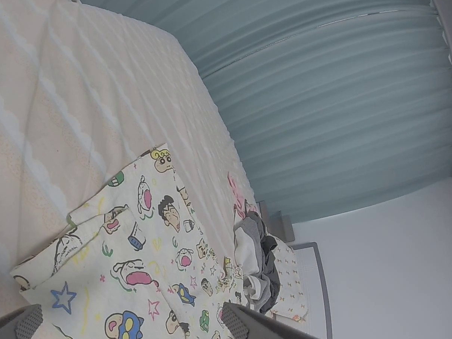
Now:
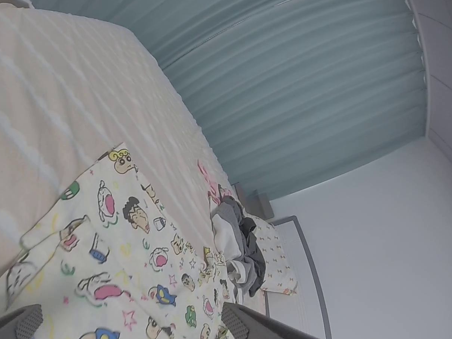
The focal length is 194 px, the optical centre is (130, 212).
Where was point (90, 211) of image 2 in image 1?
[131, 201]
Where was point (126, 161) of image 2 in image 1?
[166, 161]
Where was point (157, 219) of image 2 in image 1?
[187, 221]
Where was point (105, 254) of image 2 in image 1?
[141, 242]
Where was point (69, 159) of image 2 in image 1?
[116, 150]
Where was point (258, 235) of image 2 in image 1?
[277, 256]
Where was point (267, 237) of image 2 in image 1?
[285, 259]
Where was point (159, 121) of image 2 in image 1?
[196, 129]
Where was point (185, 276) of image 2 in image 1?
[205, 281]
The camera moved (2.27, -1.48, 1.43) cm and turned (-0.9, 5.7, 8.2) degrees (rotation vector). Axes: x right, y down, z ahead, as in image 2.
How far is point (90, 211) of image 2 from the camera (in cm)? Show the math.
Same point in image 1: (131, 201)
Lens distortion: small
With the camera's turn undone = (131, 201) rotated by (0.9, -5.7, -8.2) degrees = (110, 199)
Shift in x = 110 - 90 = 20 px
Pixels from centre = 110 - 130 = -20 px
Depth = (focal length * move right - pixels from centre * move ahead) / shift = (194 * 2.27 - (-20) * 1.43) / 20 = (440.38 - (-28.6)) / 20 = 468.98 / 20 = 23.4 cm
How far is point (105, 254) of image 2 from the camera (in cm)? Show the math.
Same point in image 1: (141, 242)
Lens distortion: small
With the camera's turn undone = (141, 242) rotated by (0.9, -5.7, -8.2) degrees = (126, 238)
Shift in x = 126 - 105 = 21 px
Pixels from centre = 126 - 130 = -4 px
Depth = (focal length * move right - pixels from centre * move ahead) / shift = (194 * 2.27 - (-4) * 1.43) / 21 = (440.38 - (-5.72)) / 21 = 446.1 / 21 = 21.2 cm
